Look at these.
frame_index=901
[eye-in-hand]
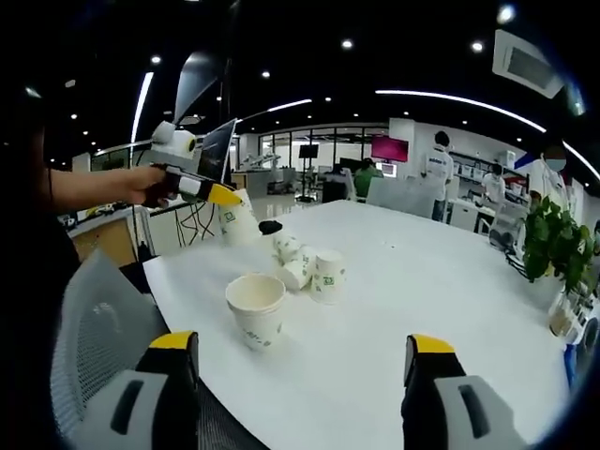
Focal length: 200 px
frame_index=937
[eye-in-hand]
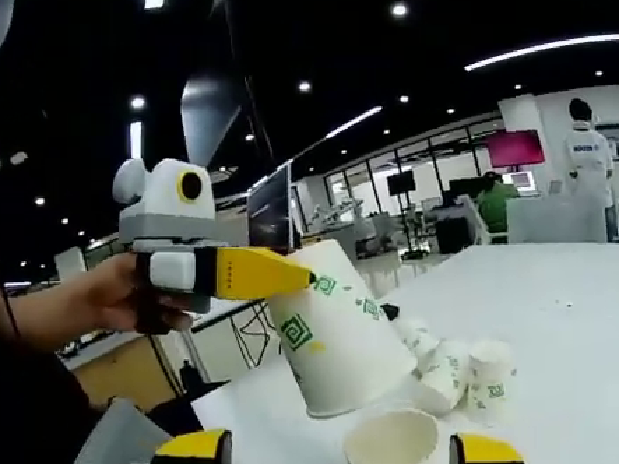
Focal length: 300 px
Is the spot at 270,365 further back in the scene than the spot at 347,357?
Yes.
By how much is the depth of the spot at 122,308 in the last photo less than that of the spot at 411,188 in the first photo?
83.2 centimetres.
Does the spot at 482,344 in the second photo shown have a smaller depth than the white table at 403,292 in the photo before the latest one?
Yes.
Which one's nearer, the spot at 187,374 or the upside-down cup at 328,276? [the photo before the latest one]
The spot at 187,374.
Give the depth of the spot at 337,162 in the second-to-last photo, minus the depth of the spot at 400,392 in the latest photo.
492.5 centimetres.
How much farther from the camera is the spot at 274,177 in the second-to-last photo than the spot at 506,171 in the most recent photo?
252.3 centimetres.
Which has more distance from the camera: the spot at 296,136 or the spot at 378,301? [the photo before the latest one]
The spot at 296,136.
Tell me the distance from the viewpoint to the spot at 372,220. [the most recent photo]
532.5 centimetres.
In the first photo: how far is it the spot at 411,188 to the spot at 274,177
453.3 centimetres.
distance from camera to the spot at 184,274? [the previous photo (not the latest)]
42.3 centimetres.
